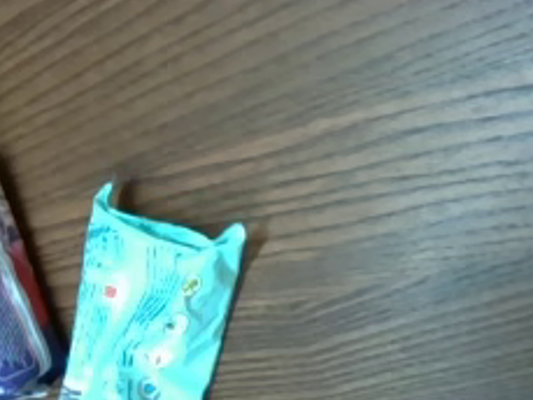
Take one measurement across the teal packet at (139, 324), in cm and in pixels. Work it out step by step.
True span ~ 6.6 cm
Opposite edges: (77, 313), (221, 340)
Span in pixels = sqrt((221 - 77)**2 + (340 - 313)**2) = 147 px
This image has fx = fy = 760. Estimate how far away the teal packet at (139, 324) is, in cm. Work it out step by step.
Distance from the camera = focal length * true span / span in pixels = 760 * 6.6 / 147 = 34.1 cm
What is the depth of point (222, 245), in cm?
31.6
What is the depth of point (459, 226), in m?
0.30
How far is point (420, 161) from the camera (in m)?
0.30
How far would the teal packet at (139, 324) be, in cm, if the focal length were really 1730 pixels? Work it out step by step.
Distance from the camera = focal length * true span / span in pixels = 1730 * 6.6 / 147 = 77.7 cm
